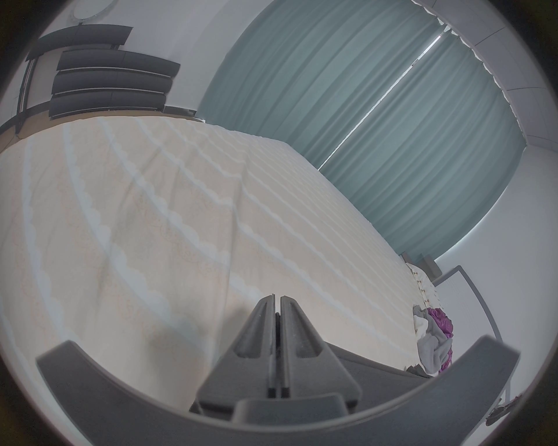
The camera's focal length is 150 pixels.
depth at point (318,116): 1.149 metres
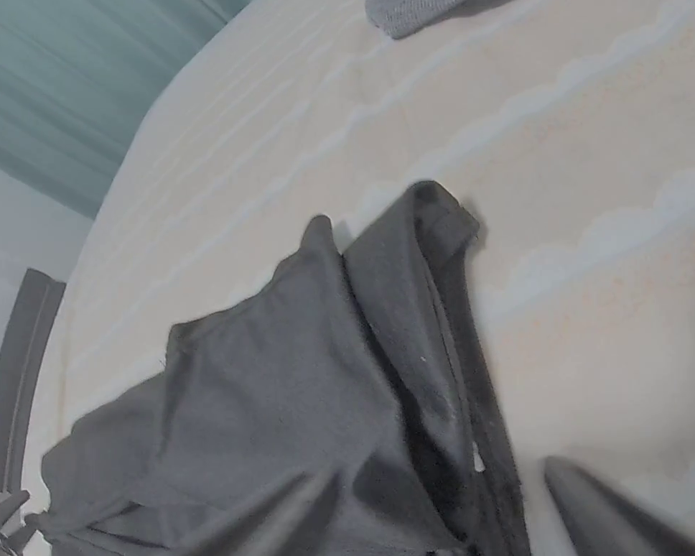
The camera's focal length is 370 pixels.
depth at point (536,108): 0.138 metres
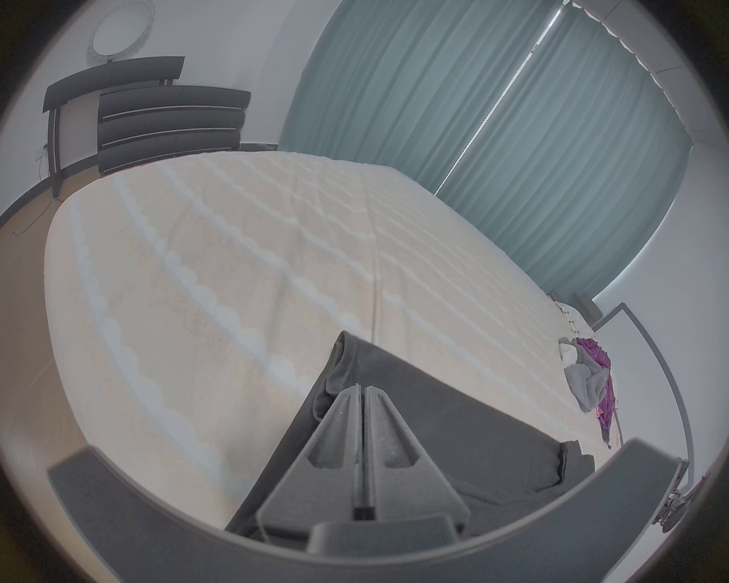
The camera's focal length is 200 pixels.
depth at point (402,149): 1.305 metres
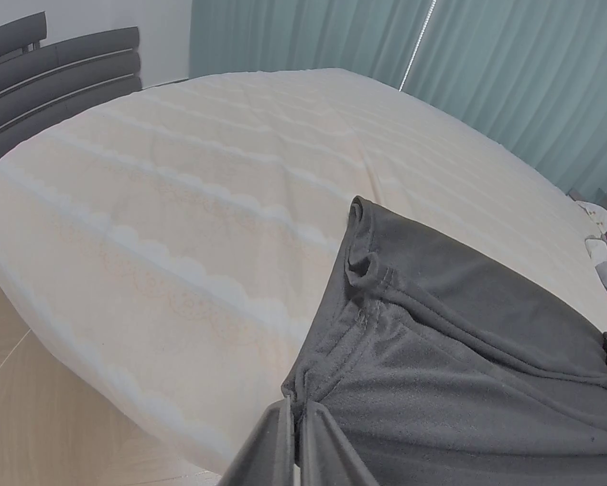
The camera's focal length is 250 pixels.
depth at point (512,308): 0.171 metres
